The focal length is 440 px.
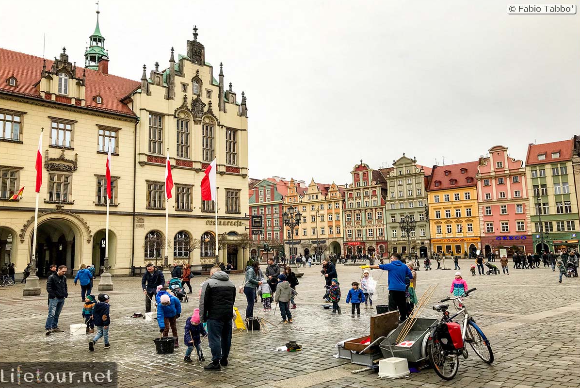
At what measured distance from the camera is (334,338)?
10425 millimetres

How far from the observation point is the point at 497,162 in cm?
6961

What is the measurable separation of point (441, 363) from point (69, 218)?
33.8 meters

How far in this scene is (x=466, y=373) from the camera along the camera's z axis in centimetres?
720

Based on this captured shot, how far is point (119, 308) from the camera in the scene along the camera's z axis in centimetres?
1675

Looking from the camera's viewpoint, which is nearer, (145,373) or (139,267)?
(145,373)

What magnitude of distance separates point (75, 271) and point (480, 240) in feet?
195

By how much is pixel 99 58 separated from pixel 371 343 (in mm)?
55777

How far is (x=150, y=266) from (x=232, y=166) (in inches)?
1276

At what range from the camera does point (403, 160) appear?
7903 centimetres

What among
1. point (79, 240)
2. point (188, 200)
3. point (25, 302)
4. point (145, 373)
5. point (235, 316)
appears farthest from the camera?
point (188, 200)

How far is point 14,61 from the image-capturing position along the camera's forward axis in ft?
117

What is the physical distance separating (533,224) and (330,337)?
65409mm

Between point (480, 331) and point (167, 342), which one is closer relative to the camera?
point (480, 331)

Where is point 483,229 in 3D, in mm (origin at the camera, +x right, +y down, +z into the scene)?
(31014, 5725, 70650)

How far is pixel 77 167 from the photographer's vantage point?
3527cm

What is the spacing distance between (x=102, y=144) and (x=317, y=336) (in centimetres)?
3210

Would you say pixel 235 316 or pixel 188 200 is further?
pixel 188 200

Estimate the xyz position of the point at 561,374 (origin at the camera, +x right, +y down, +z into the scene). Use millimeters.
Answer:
(4268, 2834, 6922)

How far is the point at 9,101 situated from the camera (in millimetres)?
32020

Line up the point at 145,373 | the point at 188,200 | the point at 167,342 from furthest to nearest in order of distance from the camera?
the point at 188,200, the point at 167,342, the point at 145,373

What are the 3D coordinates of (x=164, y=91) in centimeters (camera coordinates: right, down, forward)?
(-1173, -959, 4116)

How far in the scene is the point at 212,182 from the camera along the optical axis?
97.8ft
